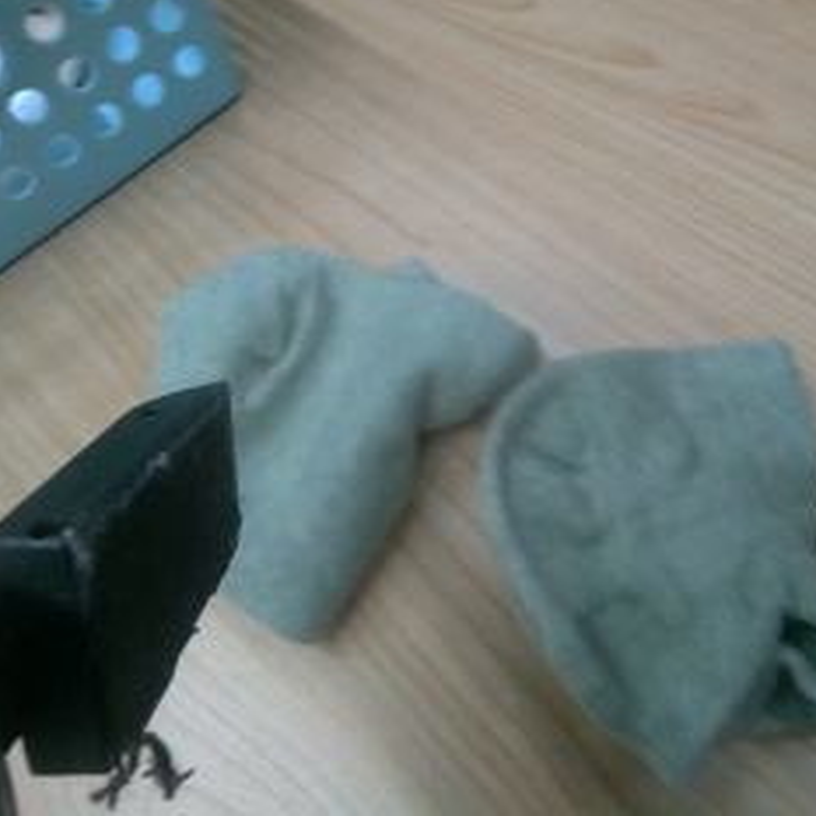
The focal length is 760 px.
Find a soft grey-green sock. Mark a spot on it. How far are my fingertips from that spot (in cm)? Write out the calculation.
Where the fingertips would meet: at (514, 439), depth ≈ 11.2 cm
Soft grey-green sock: at (653, 450), depth ≈ 15.2 cm
Ahead = object depth − fingertip depth = 15.2 − 11.2 = 4.0 cm
Right of the fingertips ≈ 3.1 cm
Down from the fingertips ≈ 0.4 cm
Total distance = √(ahead² + right² + down²) = √(4.0² + 3.1² + 0.4²) = 5.1 cm
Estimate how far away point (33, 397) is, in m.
0.198
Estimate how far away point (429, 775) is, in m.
0.145
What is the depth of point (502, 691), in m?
0.151
